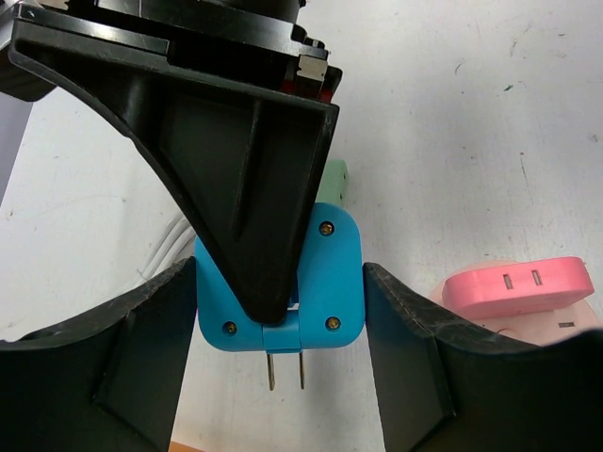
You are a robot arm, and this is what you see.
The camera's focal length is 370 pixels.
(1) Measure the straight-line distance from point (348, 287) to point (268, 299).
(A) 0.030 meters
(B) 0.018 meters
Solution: A
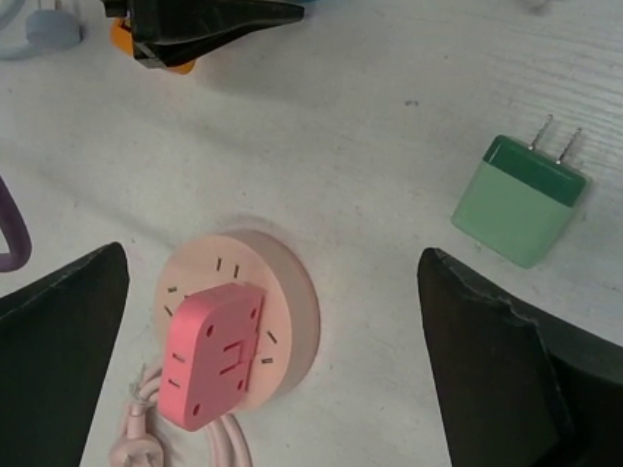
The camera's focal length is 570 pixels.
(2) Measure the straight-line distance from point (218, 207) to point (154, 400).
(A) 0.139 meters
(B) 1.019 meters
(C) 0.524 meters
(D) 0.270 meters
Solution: A
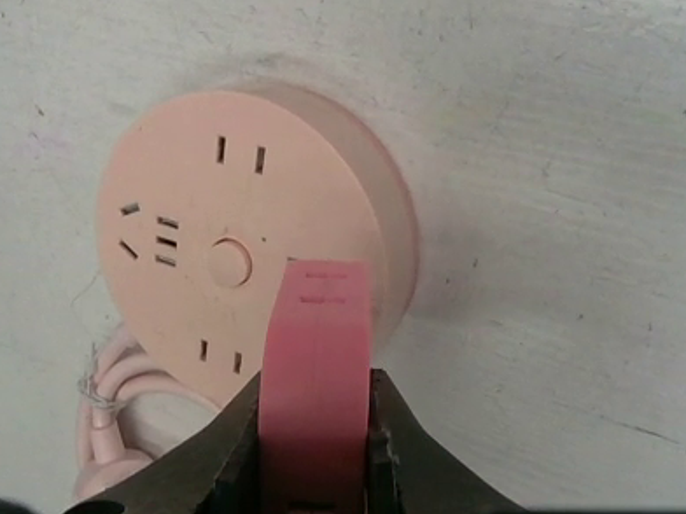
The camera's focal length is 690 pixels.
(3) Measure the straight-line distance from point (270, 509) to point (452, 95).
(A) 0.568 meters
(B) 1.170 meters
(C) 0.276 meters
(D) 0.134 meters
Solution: D
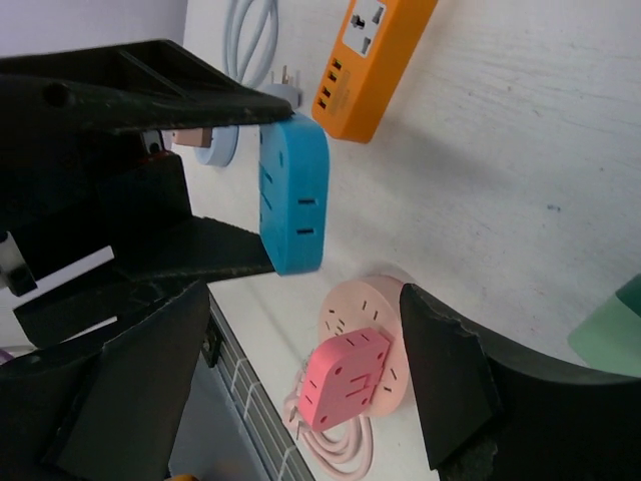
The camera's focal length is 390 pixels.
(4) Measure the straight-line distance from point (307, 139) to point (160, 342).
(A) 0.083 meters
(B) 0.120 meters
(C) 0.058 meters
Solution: A
